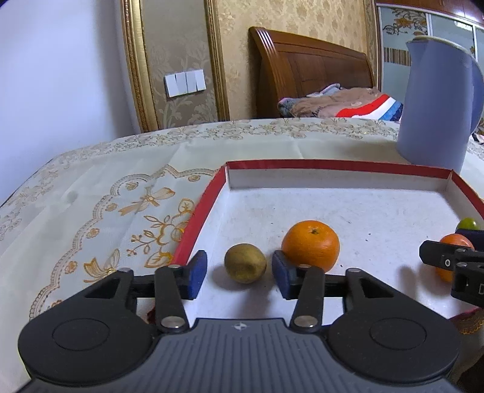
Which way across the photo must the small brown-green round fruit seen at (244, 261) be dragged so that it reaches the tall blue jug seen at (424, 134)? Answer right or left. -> Right.
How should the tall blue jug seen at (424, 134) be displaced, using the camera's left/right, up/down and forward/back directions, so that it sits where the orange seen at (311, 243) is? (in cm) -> Left: 25.1 centimeters; down: 13.7 centimeters; back: 11.9 centimeters.
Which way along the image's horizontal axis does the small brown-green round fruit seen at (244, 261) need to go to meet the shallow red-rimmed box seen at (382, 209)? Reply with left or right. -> Right.
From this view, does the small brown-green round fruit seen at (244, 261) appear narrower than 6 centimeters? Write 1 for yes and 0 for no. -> 1
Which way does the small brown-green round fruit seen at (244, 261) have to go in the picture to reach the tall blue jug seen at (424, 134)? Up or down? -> Up.
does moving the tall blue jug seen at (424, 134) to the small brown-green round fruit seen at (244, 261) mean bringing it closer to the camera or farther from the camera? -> Closer.
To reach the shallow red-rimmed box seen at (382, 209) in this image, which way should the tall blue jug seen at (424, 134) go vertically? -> Down.
